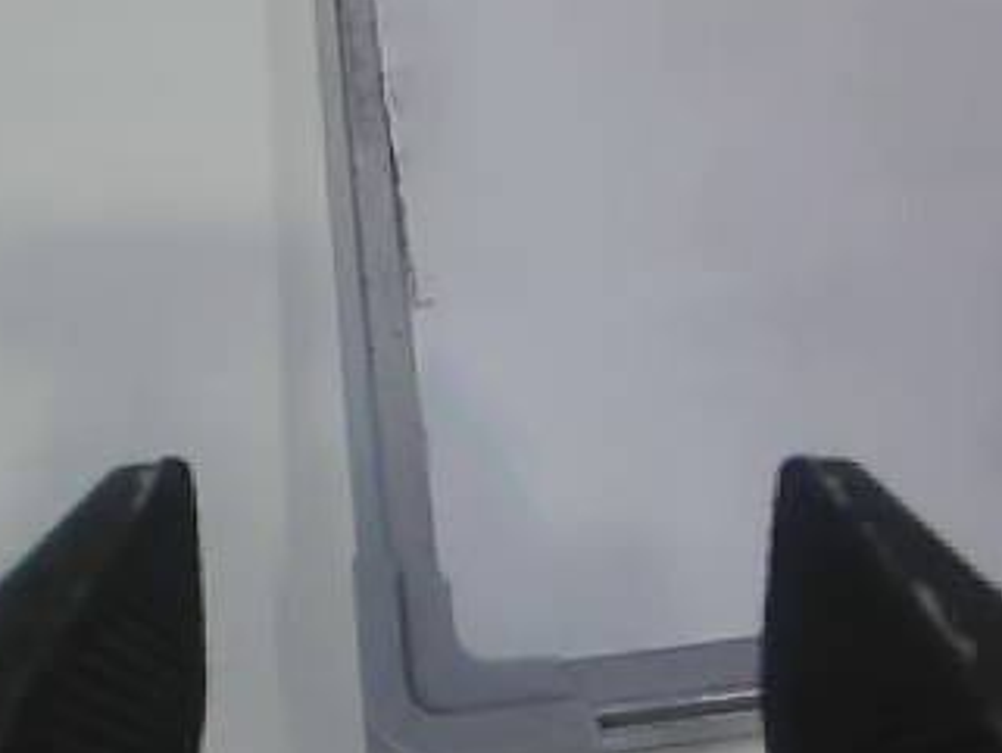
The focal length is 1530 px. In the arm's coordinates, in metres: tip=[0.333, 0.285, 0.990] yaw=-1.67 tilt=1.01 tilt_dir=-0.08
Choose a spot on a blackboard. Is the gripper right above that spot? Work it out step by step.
Blackboard: pixel (351, 95)
Going straight down, the gripper lands: below the image
Offset right in the image ≈ -0.040 m
Offset up in the image ≈ 0.229 m
Image right, in the arm's axes = (cos(yaw), sin(yaw)) = (cos(-1.67), sin(-1.67)) = (-0.099, -0.995)
Image up, in the arm's axes = (-sin(yaw), cos(yaw)) = (0.995, -0.099)
Move = offset right × image right + offset up × image up = -0.040 × (-0.099, -0.995) + 0.229 × (0.995, -0.099) = (0.232, 0.017) m
Target = tip + move = (0.333, 0.285) + (0.232, 0.017) = (0.565, 0.302) m
Length of the move = √(0.232² + 0.017²) = 0.233 m
Lined up (within 0.02 m)? 0.233 ≥ 0.02, so no
